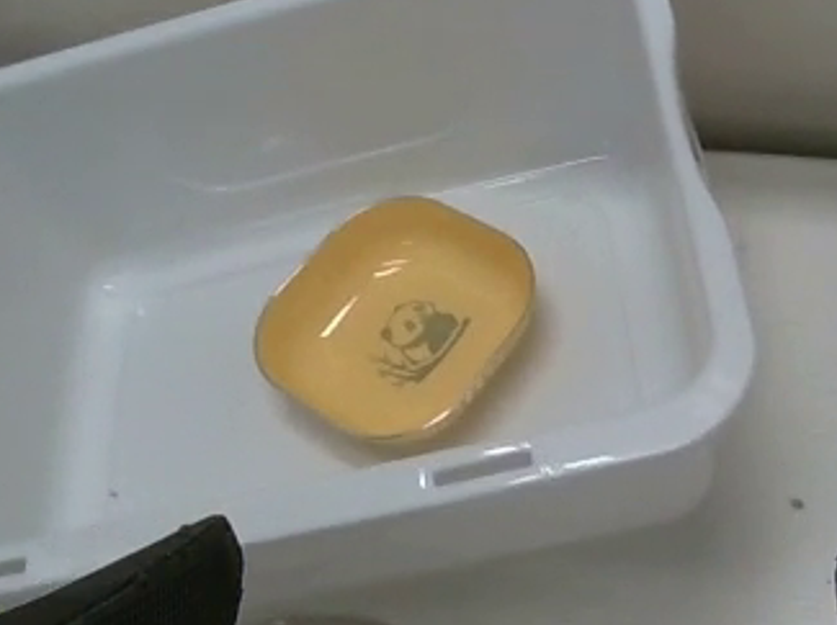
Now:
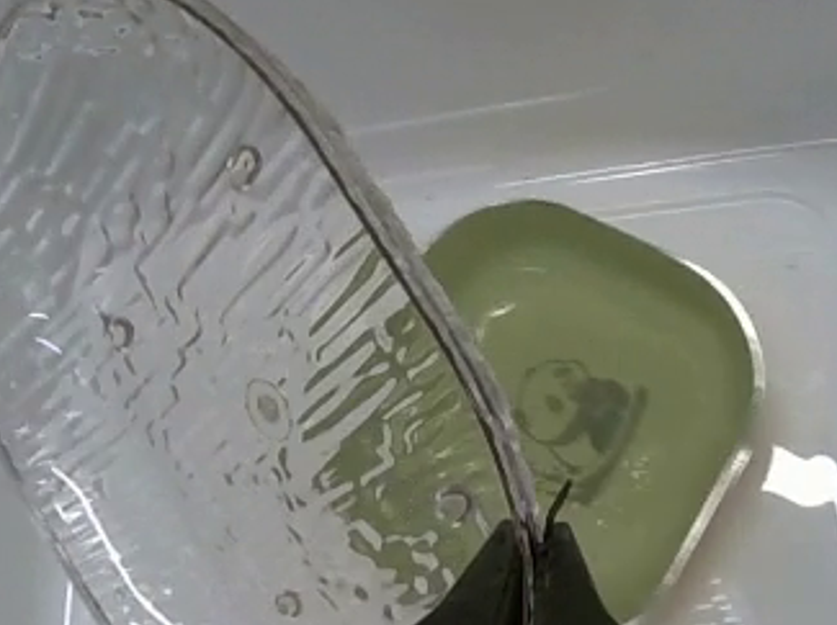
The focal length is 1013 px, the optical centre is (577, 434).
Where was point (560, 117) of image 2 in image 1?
[419, 157]
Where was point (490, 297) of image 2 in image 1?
[373, 260]
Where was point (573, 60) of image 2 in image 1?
[422, 113]
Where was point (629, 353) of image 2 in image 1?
[466, 285]
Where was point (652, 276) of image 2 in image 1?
[477, 230]
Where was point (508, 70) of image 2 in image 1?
[382, 124]
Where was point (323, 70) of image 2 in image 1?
[261, 129]
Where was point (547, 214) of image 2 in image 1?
[408, 201]
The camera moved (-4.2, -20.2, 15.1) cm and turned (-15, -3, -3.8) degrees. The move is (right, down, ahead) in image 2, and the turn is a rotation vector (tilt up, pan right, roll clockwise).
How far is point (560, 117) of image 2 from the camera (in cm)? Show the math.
In image 1: (419, 157)
Lens distortion: small
Without the rotation = (419, 157) rotated by (15, 3, 3.8) degrees = (488, -164)
Parallax in y = -164 - 117 = -281 px
Pixels from centre = -164 - 434 = -598 px
Depth = (focal length * move down - pixels from centre * move ahead) / parallax = (1013 * (-20.2) - (-598) * 15.1) / (-281) = (-20462.6 - (-9029.8)) / (-281) = -11432.8 / (-281) = 40.7 cm
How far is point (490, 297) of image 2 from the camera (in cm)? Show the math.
In image 1: (373, 260)
Lens distortion: small
Without the rotation = (373, 260) rotated by (15, 3, 3.8) degrees = (435, -43)
Parallax in y = -43 - 297 = -340 px
Pixels from centre = -43 - 434 = -477 px
Depth = (focal length * move down - pixels from centre * move ahead) / parallax = (1013 * (-20.2) - (-477) * 15.1) / (-340) = (-20462.6 - (-7202.7)) / (-340) = -13259.9 / (-340) = 39.0 cm
